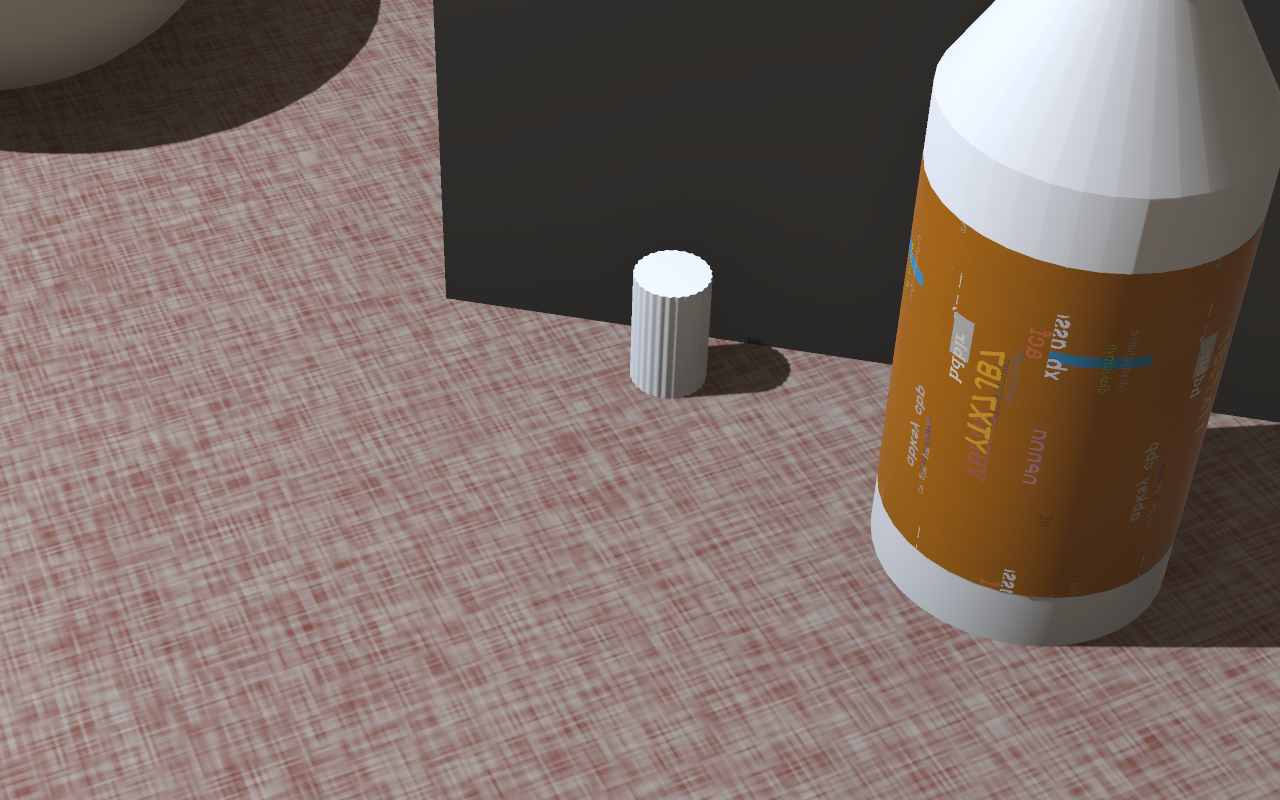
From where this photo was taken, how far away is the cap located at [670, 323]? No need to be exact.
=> About 47 cm.
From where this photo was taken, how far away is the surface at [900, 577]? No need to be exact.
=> About 44 cm.
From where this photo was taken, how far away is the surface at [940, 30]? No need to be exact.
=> About 44 cm.
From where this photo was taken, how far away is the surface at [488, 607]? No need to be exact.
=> About 43 cm.
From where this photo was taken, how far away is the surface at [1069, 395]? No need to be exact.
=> About 38 cm.
